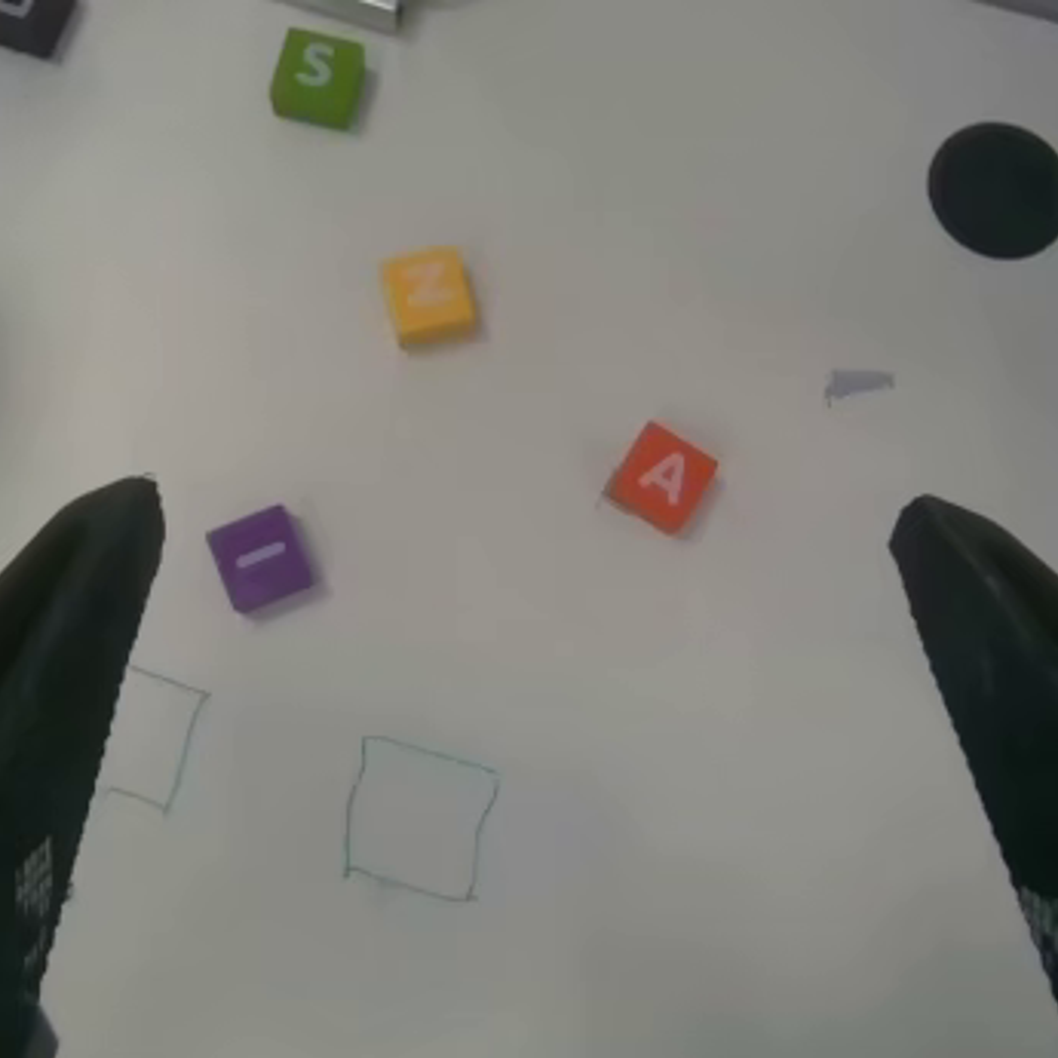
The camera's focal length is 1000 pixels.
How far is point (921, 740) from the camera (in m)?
0.365
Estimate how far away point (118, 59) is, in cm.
39.4
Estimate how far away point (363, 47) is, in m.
0.381
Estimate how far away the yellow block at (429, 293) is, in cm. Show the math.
True span ≈ 3.4 cm
Opposite edges: (419, 252), (440, 339)
Span in the image = √((440 − 419)² + (339 − 252)²) = 89 px
Depth = focal length × true span / span in the image = 1000 × 3.4 / 89 = 38.2 cm
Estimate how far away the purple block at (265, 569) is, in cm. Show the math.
True span ≈ 3.0 cm
Opposite edges: (246, 520), (277, 600)
Span in the image = √((277 − 246)² + (600 − 520)²) = 86 px
Depth = focal length × true span / span in the image = 1000 × 3.0 / 86 = 34.9 cm
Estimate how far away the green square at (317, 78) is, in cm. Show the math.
True span ≈ 3.3 cm
Opposite edges: (276, 68), (360, 89)
Span in the image = √((360 − 276)² + (89 − 68)²) = 87 px
Depth = focal length × true span / span in the image = 1000 × 3.3 / 87 = 37.9 cm
